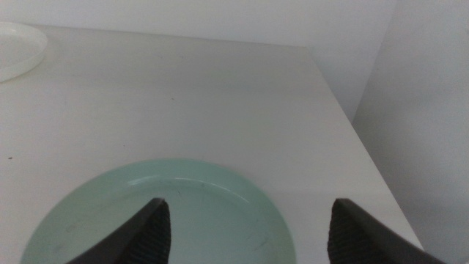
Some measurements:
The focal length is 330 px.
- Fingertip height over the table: 13.1 cm
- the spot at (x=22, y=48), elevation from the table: 0.0 cm
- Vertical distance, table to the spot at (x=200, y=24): 2.3 cm
